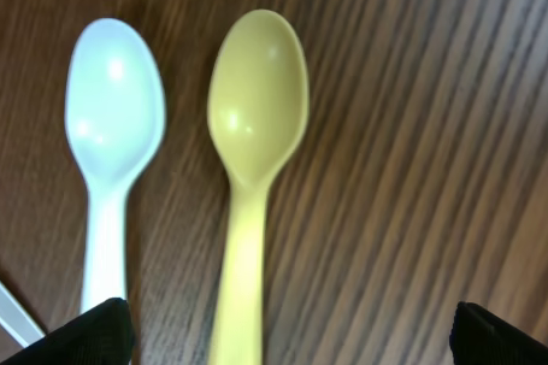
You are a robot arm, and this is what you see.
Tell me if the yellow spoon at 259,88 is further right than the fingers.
no
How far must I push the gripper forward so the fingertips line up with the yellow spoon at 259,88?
approx. 2.3 inches
